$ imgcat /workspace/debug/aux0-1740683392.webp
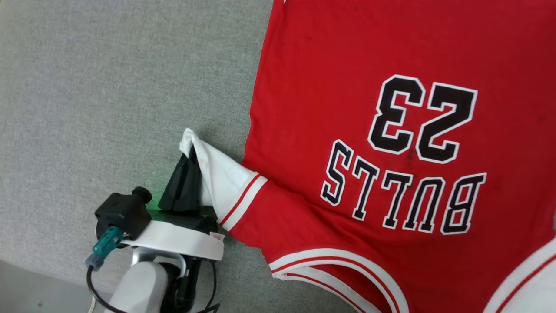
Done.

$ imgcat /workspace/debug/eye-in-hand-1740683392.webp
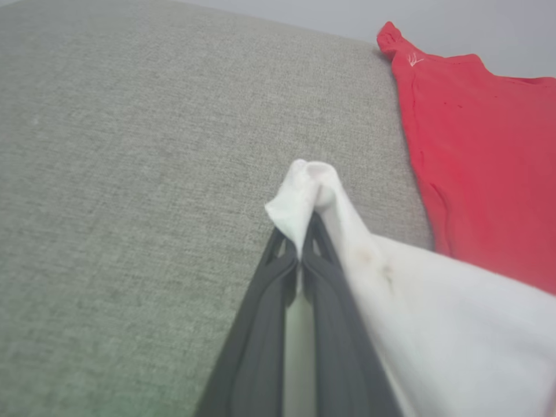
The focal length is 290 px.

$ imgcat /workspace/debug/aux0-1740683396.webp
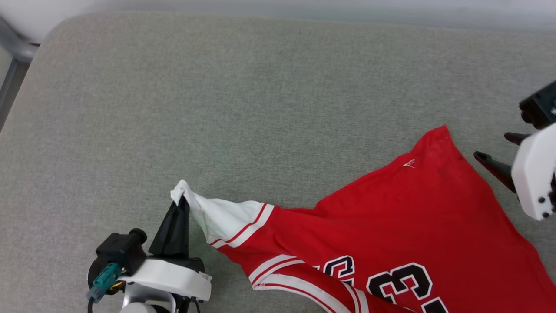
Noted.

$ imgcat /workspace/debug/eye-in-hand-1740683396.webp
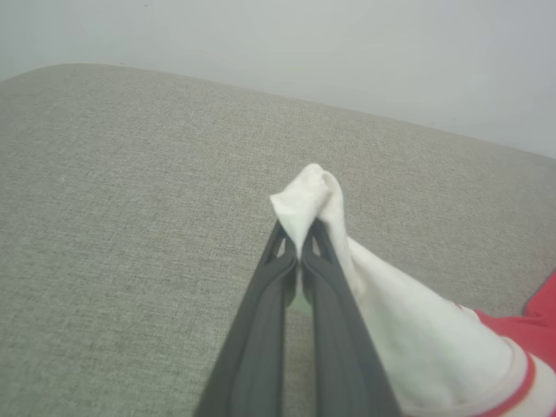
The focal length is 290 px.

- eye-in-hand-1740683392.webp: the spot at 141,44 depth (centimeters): 21.0
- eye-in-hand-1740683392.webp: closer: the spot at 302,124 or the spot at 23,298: spot at 23,298
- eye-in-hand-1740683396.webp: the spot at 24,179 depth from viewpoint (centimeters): 21.3
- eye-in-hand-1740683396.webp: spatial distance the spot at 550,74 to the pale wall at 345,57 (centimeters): 39.5
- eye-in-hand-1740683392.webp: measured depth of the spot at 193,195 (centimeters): 12.6
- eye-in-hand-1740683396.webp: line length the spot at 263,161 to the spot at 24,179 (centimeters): 17.5
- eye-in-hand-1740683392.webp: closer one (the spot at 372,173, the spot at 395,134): spot at 372,173
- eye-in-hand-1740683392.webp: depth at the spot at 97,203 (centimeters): 12.1
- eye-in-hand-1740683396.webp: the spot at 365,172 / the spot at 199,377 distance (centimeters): 21.0
